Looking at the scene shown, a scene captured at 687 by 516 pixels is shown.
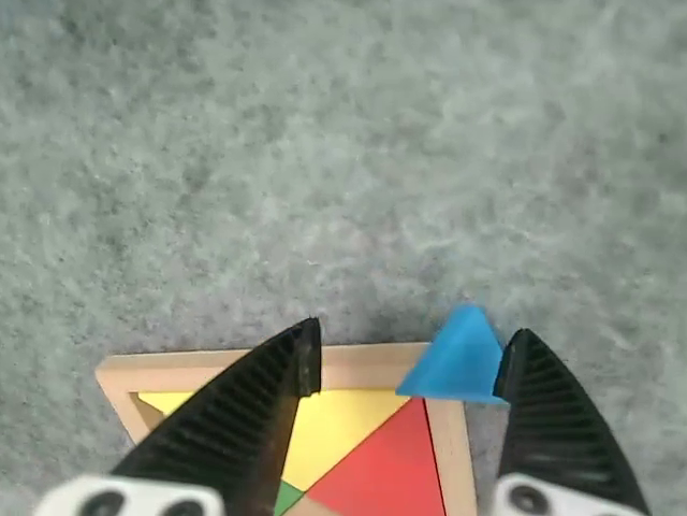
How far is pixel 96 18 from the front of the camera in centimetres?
11.5

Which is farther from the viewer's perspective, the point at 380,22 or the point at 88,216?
the point at 88,216

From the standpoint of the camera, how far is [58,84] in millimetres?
124

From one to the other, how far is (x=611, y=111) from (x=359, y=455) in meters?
0.130

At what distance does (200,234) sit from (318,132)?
0.156 feet

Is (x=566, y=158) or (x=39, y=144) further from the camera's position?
(x=39, y=144)

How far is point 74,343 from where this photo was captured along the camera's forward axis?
6.82 inches

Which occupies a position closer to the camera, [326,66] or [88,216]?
[326,66]

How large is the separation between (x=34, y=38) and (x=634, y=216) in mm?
152

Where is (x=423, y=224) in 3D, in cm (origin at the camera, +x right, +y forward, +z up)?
(1.8, 12.5, 0.9)

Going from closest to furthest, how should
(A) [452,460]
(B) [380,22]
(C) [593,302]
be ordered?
1. (B) [380,22]
2. (C) [593,302]
3. (A) [452,460]

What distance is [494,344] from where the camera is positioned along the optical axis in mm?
135

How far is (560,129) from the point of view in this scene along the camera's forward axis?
0.108m

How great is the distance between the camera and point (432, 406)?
14.6cm

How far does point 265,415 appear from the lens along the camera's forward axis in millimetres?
94

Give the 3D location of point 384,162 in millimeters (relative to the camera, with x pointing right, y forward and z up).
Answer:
(8, 119, 24)

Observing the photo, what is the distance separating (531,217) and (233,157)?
0.252 feet

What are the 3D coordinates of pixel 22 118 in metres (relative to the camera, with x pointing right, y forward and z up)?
(-0.090, 0.131, 0.038)

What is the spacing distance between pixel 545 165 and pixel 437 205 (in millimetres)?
27

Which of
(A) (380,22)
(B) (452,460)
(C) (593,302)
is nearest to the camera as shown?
(A) (380,22)

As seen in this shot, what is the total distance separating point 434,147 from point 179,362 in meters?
0.107

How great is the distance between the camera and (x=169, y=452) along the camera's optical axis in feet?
0.269

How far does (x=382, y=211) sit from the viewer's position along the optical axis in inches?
4.93
